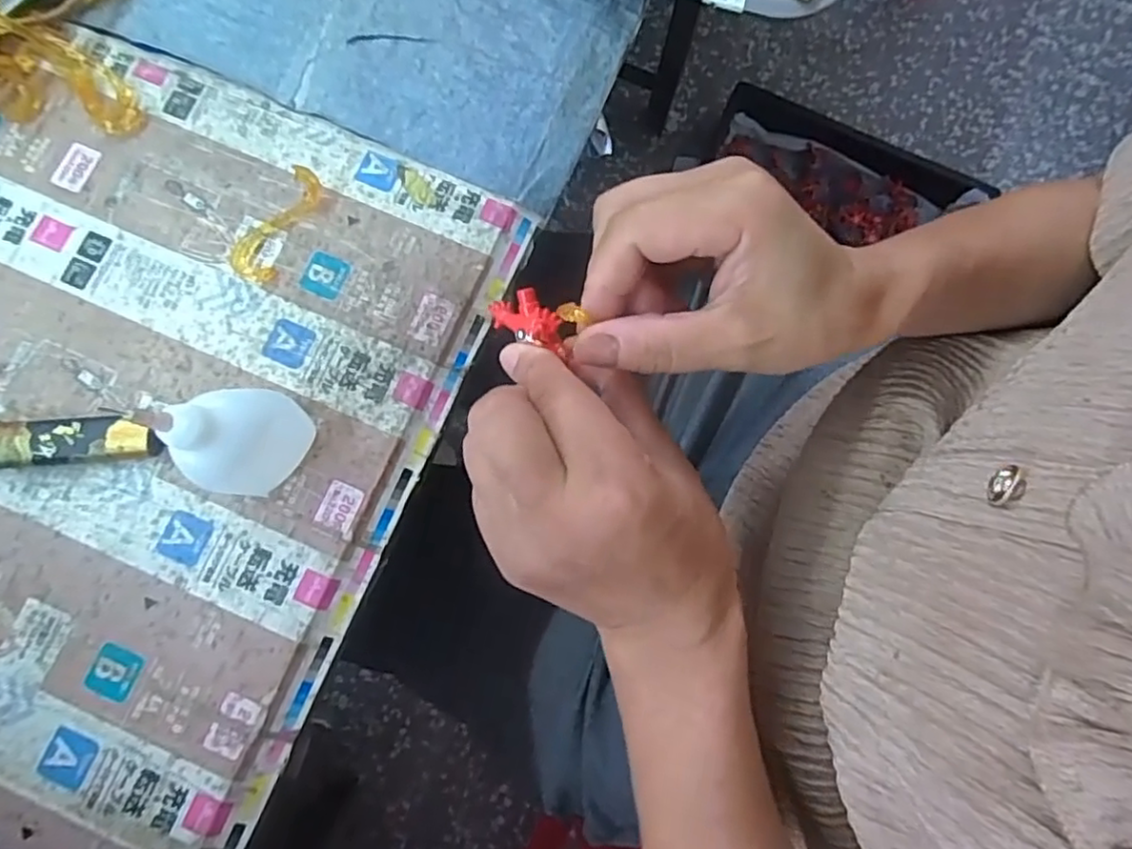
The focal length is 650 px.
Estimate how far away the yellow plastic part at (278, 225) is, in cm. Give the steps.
Edge pixels: (313, 171), (242, 278)
Actual span ≈ 6.2 cm
Span in pixels = √((313 - 242)² + (278 - 171)²) = 128 px
Depth = focal length × actual span / span in pixels = 650 × 6.2 / 128 = 31.5 cm
